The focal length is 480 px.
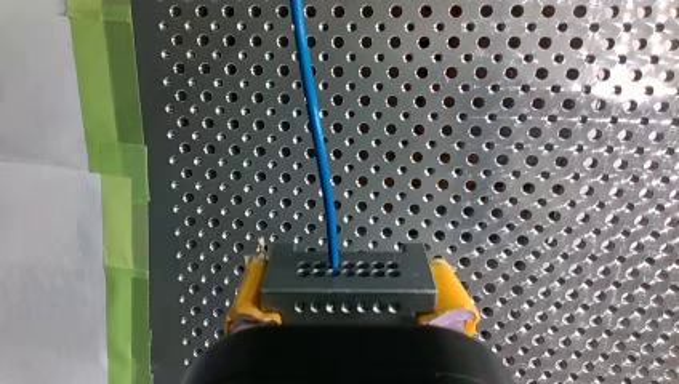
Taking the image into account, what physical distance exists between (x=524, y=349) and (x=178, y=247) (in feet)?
0.956

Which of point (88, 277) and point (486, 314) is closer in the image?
point (486, 314)

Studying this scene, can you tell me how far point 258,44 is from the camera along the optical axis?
0.355m

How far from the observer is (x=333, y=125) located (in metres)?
0.362

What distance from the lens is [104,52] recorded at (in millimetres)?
368

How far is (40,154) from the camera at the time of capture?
399 millimetres

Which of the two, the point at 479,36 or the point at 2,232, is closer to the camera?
the point at 479,36

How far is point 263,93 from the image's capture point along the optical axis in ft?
1.180

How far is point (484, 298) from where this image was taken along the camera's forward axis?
0.376 metres

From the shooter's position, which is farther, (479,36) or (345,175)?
(345,175)

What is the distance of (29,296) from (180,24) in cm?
28.8

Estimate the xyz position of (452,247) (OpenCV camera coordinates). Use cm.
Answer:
(8.5, 3.2, 37.2)

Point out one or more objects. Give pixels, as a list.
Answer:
- dark grey connector (348, 277)
- blue cable (316, 135)

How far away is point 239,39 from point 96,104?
0.128m

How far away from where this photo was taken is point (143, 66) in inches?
14.45

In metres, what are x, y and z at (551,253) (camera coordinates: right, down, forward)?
(0.156, 0.036, 0.360)

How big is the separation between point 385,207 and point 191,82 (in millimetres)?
176

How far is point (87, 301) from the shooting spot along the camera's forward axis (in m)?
0.431
